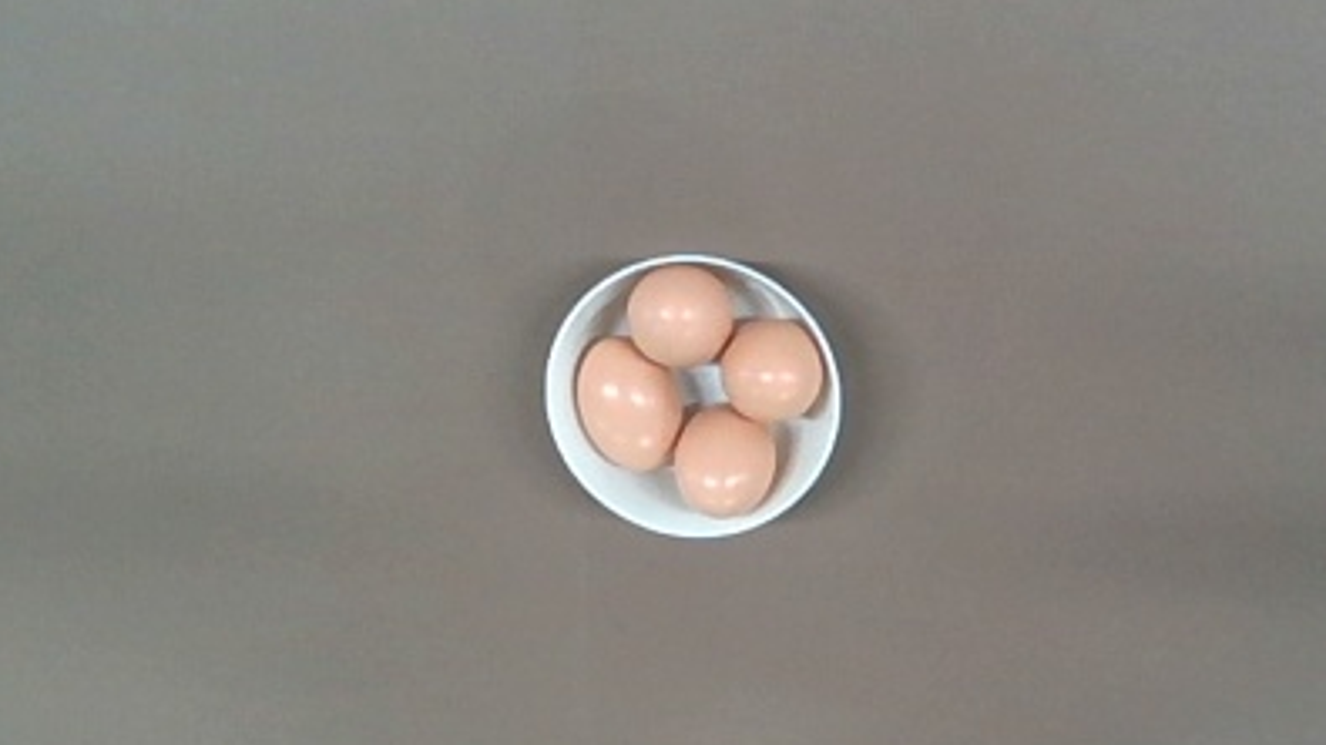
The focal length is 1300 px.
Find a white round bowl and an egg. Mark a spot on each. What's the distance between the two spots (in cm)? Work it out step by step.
White round bowl: pixel (642, 498), depth ≈ 54.8 cm
Egg: pixel (629, 401), depth ≈ 52.5 cm
Gap across the image ≈ 4.0 cm
Depth gap = 54.8 - 52.5 = 2.3 cm
Straight-line distance = √(gap across the image² + depth gap²) = √(4.0² + 2.3²) = 4.6 cm
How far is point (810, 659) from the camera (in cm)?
61.6
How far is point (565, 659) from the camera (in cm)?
61.9
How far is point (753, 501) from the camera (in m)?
0.535
